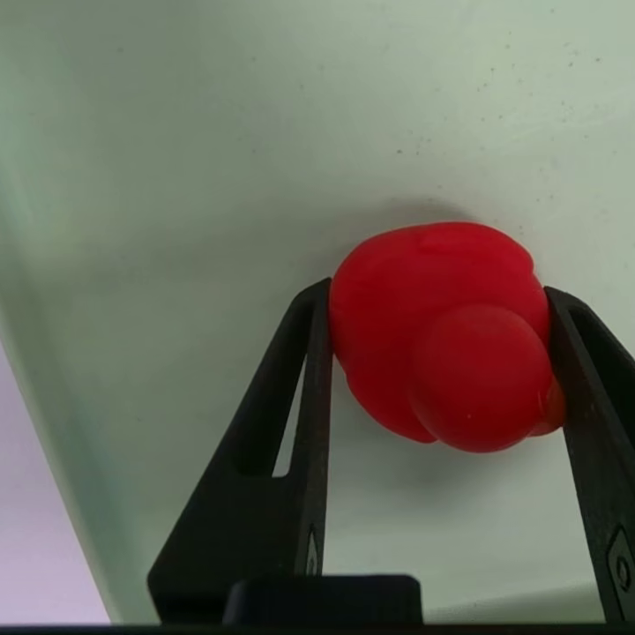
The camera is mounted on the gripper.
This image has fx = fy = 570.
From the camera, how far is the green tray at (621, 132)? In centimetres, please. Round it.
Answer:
It's 12 centimetres away.
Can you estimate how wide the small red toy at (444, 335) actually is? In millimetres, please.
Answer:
I'd estimate 45 millimetres.
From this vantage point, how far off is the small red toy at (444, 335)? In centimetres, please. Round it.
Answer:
I'd say 11 centimetres.
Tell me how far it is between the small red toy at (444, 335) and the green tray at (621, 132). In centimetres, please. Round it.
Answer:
Roughly 6 centimetres in a straight line.
